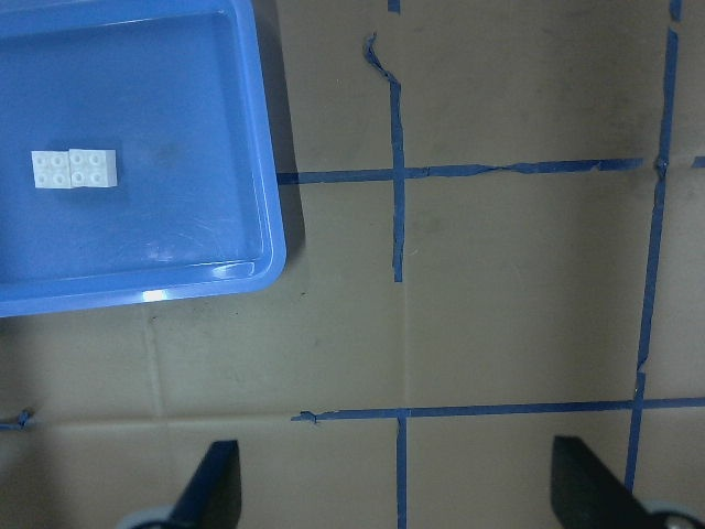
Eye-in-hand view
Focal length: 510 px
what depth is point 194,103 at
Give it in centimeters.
44.8
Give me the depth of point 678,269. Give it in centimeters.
47.9
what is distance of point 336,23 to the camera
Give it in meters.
0.432
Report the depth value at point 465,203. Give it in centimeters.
46.6
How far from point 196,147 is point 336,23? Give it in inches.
6.4
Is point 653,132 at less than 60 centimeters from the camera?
yes
